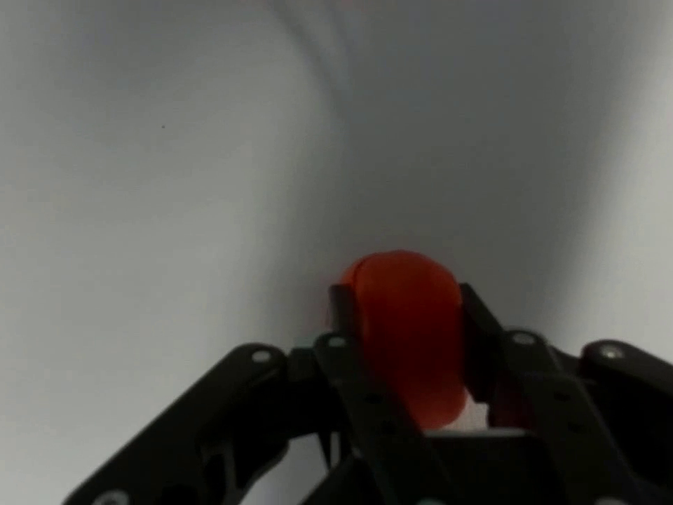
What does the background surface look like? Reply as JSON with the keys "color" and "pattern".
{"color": "pale grey", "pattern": "plain"}

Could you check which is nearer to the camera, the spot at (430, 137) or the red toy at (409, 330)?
the red toy at (409, 330)

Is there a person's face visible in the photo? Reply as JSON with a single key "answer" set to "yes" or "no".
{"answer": "no"}

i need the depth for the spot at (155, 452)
8.8 cm

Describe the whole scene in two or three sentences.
A black mechanical gripper reaches in from the bottom of the view, with a rounded reddish-orange object between its fingers. Behind it is a plain, pale grey surface with soft, blurry shadows across it.

